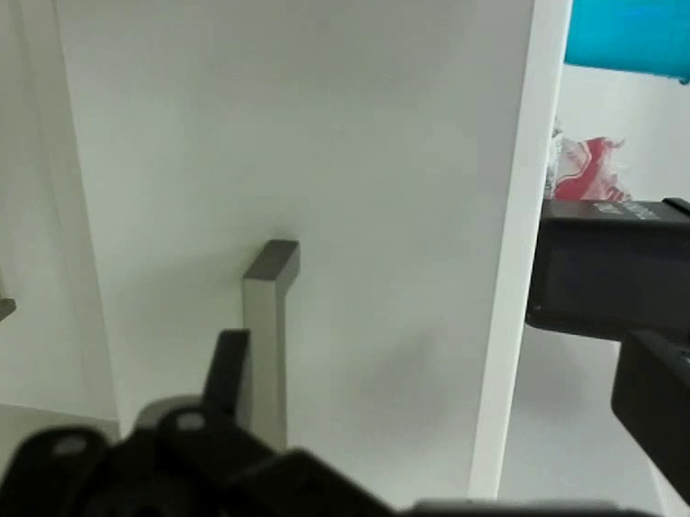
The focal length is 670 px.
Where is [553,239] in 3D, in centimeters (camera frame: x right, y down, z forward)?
(19.1, -1.7, 63.4)

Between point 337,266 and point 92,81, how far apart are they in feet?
0.360

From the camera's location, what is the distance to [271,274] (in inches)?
8.86

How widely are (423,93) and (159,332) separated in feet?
0.476

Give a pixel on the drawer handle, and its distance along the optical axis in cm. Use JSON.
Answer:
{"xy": [264, 337], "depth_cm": 22.8}

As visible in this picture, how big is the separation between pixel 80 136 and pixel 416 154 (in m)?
0.123

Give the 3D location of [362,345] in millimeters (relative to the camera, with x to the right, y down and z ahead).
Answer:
(7, 34, 262)

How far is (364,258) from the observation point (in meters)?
0.247

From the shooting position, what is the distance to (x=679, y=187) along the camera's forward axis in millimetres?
1118

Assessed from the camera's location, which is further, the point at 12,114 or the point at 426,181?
the point at 12,114

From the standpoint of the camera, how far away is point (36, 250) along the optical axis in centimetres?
68.4

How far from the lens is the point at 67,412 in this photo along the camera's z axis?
78.4 cm

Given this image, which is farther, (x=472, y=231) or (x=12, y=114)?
(x=12, y=114)

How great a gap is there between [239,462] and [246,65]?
0.158 m

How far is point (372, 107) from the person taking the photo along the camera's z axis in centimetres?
22.3

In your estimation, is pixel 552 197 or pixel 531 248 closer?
pixel 531 248

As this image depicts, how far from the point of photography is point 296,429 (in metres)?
0.285

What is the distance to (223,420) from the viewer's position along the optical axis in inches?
4.51

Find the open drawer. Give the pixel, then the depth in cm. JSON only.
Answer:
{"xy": [356, 148], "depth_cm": 22.9}
